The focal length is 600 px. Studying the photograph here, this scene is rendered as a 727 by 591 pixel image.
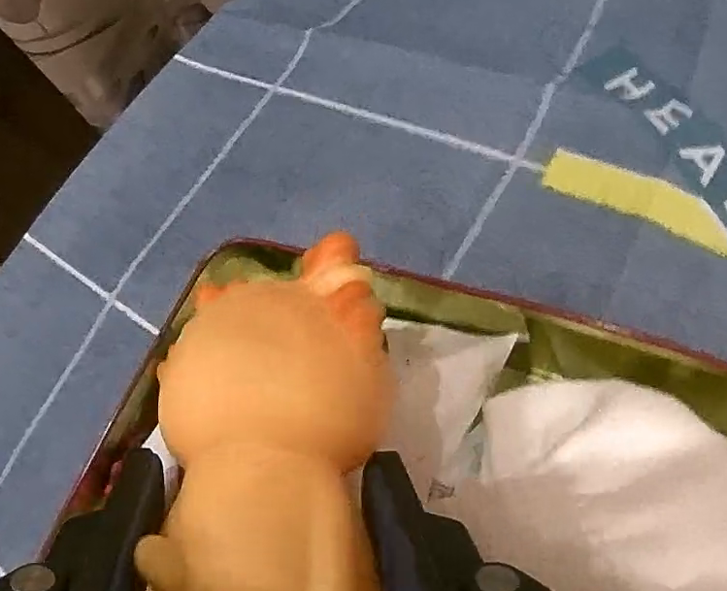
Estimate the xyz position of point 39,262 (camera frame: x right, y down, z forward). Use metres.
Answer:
(-0.156, -0.017, 0.259)

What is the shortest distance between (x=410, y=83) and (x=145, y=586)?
0.221 metres

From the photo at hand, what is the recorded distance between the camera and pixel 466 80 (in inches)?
9.35

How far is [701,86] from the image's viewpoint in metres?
0.198

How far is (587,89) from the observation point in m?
0.215

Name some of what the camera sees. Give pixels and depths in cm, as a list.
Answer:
- orange soft toy (272, 412): 9.6 cm

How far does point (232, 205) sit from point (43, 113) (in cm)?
59.4

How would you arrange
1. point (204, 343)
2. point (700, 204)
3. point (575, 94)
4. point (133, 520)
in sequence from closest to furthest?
point (133, 520) → point (204, 343) → point (700, 204) → point (575, 94)

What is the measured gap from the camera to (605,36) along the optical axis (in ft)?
0.734

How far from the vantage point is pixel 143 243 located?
0.817 feet

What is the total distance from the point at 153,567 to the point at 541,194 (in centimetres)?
17.2

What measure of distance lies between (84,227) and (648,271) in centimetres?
24.1

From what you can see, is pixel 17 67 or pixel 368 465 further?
pixel 17 67

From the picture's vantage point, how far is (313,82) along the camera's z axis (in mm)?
264

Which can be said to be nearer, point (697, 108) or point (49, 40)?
point (697, 108)

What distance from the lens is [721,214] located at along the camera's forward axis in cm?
17.5

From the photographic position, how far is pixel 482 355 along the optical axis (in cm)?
14.2

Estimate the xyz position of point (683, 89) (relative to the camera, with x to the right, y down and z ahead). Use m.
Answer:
(0.128, -0.079, 0.200)
